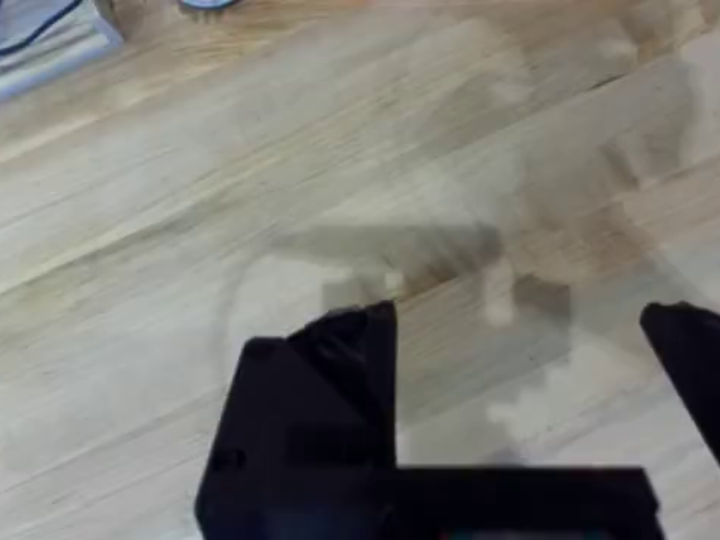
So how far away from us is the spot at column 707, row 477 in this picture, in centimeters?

41.3

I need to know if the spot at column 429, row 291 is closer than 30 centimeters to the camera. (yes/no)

no

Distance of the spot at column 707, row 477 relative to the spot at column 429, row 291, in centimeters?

26.5

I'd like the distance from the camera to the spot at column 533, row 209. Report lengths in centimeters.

42.6

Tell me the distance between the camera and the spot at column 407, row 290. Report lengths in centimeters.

42.7

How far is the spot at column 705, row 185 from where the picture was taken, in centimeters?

42.2

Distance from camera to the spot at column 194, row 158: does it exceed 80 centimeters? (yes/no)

no

